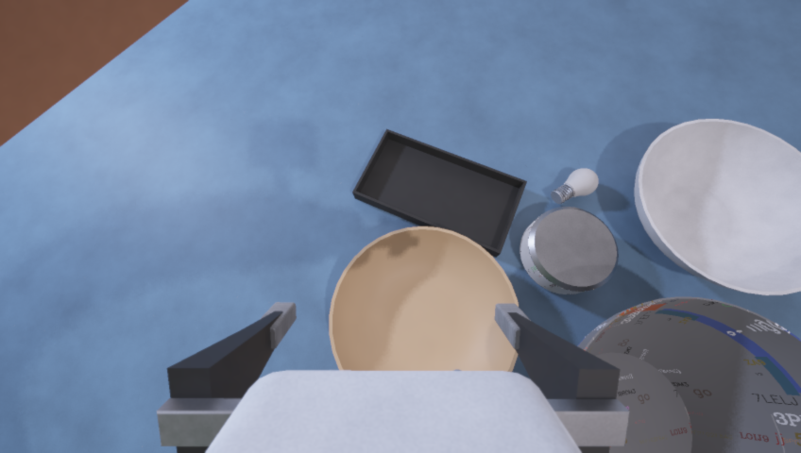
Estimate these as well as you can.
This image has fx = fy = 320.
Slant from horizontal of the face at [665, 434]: 0 deg
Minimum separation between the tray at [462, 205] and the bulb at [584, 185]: 2.8 cm
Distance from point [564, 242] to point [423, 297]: 14.7 cm
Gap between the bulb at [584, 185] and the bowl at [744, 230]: 3.2 cm
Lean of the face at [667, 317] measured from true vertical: 21 deg
